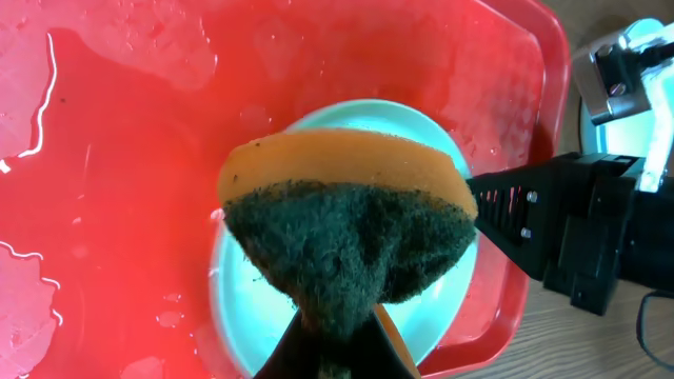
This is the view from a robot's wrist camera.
Estimate, in the real 3D scene, the distance from the plate @ 254,310 to the sponge @ 348,200.
(A) 22.5 centimeters
(B) 53.2 centimeters
(C) 34.6 centimeters
(D) 14.6 centimeters
D
Which one's nearer, the red tray @ 149,82 or the sponge @ 348,200?
(A) the red tray
(B) the sponge
B
How wide is the sponge @ 348,200, for grasping purposes?
(A) 1.7 centimeters
(B) 1.0 centimeters
(C) 3.0 centimeters
(D) 5.0 centimeters
D
Report the depth value at the plate.
(A) 19.1 centimeters
(B) 8.9 centimeters
A
